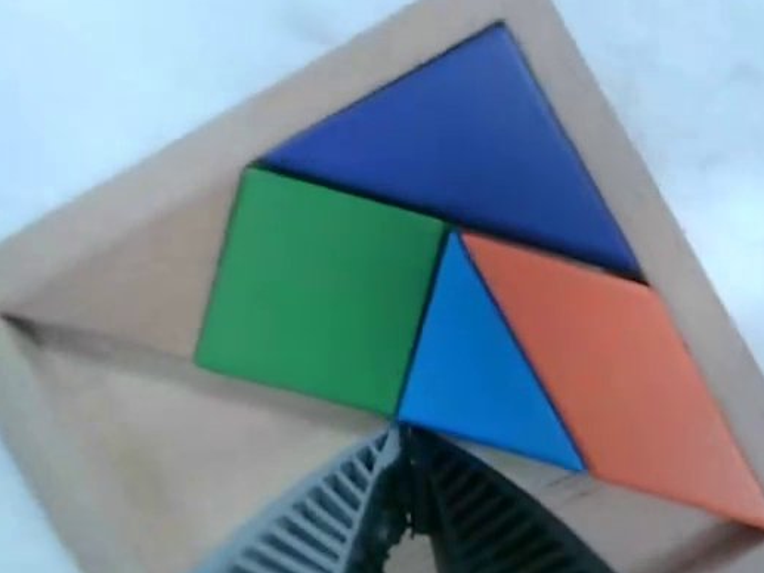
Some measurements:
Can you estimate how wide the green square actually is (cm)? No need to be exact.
4 centimetres.
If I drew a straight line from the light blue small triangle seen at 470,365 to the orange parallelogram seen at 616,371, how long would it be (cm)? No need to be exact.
3 centimetres.
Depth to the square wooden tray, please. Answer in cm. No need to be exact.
12 centimetres.
